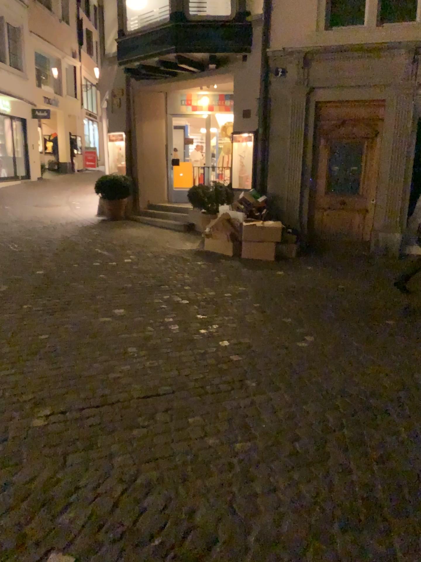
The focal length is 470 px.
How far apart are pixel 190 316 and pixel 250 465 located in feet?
7.26

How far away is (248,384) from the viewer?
3043mm

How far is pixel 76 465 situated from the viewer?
2168 millimetres

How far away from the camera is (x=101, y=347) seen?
3.54 metres

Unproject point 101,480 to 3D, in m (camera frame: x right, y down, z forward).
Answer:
(-0.48, 0.91, 2.07)

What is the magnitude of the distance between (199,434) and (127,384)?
2.36 ft

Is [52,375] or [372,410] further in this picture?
[52,375]

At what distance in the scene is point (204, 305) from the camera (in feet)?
15.3

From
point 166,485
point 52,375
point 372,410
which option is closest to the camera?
point 166,485

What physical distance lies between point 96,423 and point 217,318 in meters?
1.95

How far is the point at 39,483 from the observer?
2.05 meters

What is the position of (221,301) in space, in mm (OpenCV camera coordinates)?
(123, 269, 4844)

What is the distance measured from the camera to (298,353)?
357cm

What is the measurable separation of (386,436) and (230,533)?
43.2 inches

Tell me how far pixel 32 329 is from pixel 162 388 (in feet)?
4.97

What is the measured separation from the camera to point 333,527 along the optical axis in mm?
1848

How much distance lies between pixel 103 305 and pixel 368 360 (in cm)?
247

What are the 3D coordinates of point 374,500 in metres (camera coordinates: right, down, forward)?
(0.71, 0.97, 2.01)

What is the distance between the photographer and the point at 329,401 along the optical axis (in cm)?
283

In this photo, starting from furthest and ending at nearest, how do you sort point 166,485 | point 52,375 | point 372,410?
point 52,375, point 372,410, point 166,485

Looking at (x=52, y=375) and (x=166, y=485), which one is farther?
(x=52, y=375)

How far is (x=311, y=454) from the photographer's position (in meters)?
2.30
